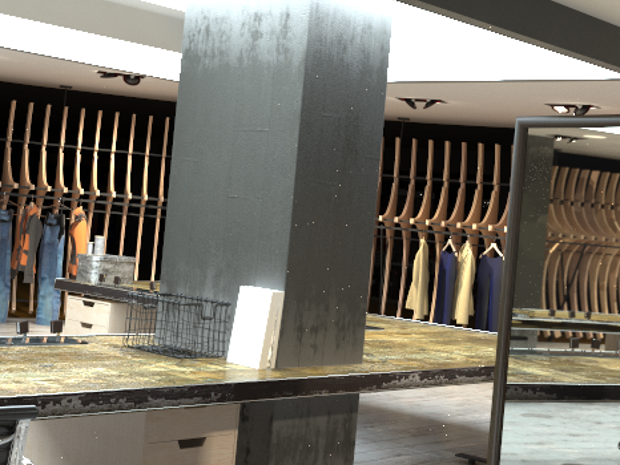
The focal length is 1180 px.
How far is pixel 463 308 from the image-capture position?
1288cm

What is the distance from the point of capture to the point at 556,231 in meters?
4.06

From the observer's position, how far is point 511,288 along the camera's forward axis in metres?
4.20

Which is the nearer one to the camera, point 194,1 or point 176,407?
point 176,407

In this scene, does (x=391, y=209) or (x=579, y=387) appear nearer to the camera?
(x=579, y=387)

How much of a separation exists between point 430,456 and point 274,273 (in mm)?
2546

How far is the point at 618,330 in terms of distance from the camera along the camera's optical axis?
12.6 feet

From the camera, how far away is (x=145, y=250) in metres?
26.7

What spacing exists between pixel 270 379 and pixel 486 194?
16.3 meters

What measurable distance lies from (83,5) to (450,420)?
164 inches

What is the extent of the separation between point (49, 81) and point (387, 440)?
24.5 feet

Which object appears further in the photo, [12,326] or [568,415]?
[12,326]

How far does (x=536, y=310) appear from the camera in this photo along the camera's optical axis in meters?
4.11

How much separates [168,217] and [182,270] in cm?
30

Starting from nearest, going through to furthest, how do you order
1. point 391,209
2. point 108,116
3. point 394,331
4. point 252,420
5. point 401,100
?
point 252,420 < point 394,331 < point 401,100 < point 391,209 < point 108,116

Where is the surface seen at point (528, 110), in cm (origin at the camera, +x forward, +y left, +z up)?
(1223, -228, 127)

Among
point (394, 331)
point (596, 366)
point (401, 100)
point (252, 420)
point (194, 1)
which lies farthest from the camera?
point (401, 100)

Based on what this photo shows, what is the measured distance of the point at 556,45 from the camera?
652cm

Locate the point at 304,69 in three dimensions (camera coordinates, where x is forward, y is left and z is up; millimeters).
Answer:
(5568, 28, 773)

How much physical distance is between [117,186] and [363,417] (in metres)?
19.9

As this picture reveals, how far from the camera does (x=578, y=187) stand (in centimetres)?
399

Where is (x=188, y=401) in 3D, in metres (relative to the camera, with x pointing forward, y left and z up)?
(4.76, 0.49, -0.68)

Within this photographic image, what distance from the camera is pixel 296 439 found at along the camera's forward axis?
5.72 meters
